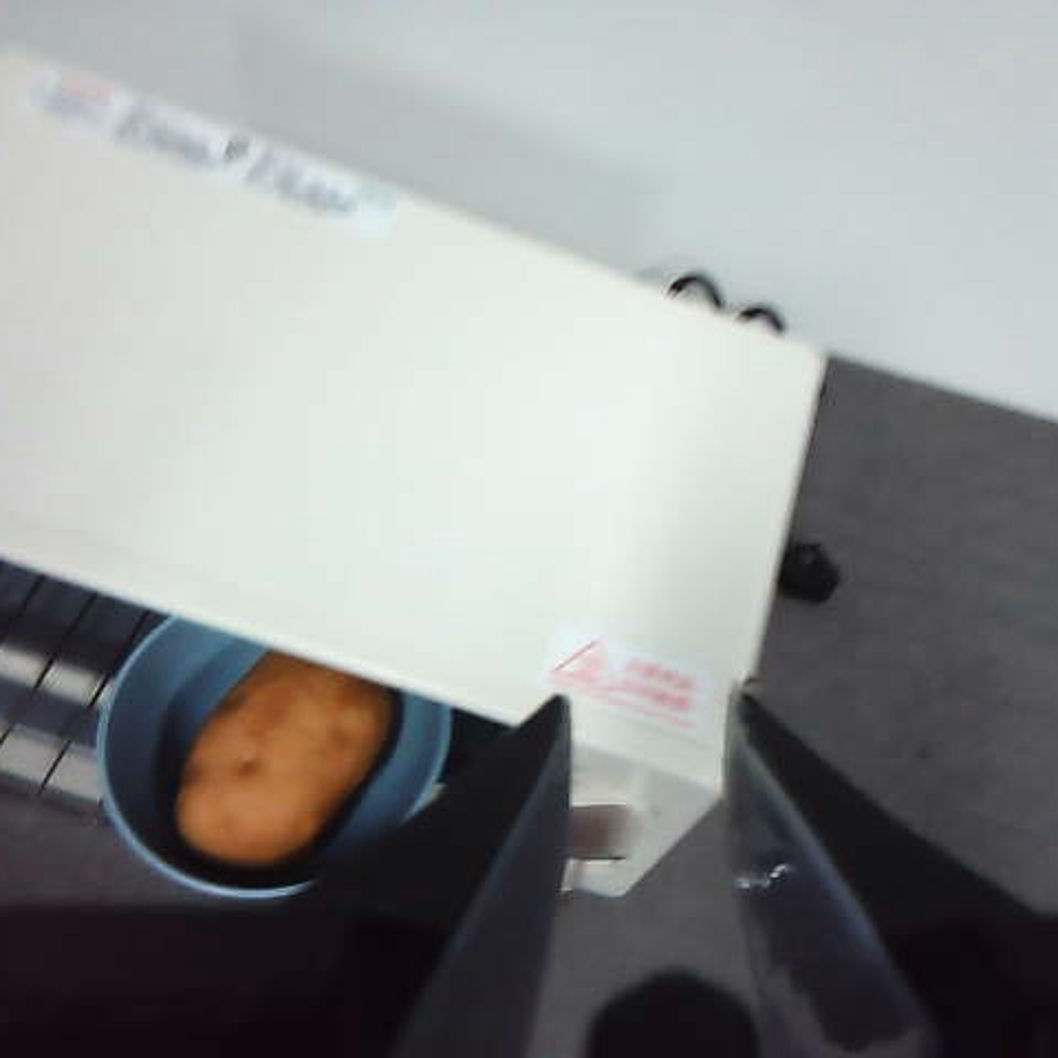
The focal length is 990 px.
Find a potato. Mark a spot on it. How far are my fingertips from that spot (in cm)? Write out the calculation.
Where the fingertips would meet: at (660, 717), depth ≈ 13.4 cm
Potato: at (274, 761), depth ≈ 35.5 cm
Ahead = object depth − fingertip depth = 35.5 − 13.4 = 22.1 cm
Right of the fingertips ≈ -13.8 cm
Down from the fingertips ≈ 5.8 cm
Total distance = √(ahead² + right² + down²) = √(22.1² + (-13.8)² + 5.8²) = 26.7 cm
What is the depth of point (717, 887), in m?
0.51
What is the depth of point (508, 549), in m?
0.34
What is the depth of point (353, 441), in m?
0.35
